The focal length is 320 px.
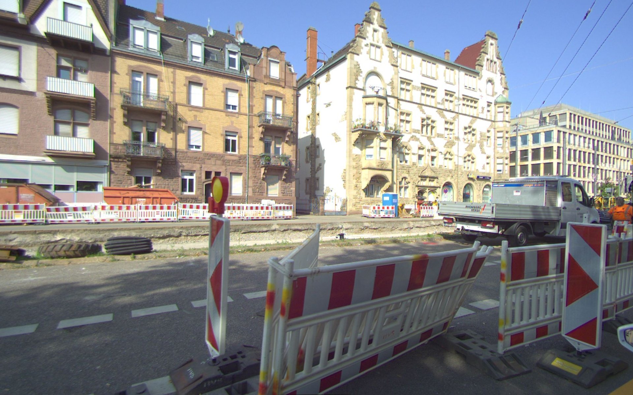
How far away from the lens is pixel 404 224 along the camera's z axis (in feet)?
70.1

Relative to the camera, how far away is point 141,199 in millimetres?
19711

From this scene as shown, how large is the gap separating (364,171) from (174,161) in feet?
58.7

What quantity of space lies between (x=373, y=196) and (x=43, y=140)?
27.6 meters

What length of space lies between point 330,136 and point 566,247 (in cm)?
3368

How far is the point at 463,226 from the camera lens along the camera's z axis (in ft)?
37.1

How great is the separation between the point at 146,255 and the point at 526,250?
690 centimetres

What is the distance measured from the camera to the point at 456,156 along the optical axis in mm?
42517

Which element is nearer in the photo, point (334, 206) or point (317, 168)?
point (334, 206)

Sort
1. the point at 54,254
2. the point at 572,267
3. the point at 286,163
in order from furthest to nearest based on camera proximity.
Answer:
the point at 286,163 → the point at 54,254 → the point at 572,267

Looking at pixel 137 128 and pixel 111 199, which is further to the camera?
pixel 137 128

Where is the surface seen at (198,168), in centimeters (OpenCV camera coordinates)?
(-968, -243, 2605)

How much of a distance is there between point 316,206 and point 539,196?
75.6 ft

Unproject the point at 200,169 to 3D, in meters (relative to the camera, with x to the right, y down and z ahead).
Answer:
(-9.52, -2.33, 26.11)

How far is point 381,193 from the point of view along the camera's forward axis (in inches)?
1171

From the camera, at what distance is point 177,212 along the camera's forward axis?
23.2 metres

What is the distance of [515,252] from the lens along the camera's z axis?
3.07 m

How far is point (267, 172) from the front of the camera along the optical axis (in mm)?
29099

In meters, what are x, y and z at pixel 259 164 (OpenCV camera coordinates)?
(-5.16, -2.96, 28.39)

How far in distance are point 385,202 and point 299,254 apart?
21.8 m

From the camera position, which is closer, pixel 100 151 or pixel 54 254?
pixel 54 254

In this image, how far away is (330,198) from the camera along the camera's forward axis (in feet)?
118

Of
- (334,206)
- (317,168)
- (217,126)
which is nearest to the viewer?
(217,126)
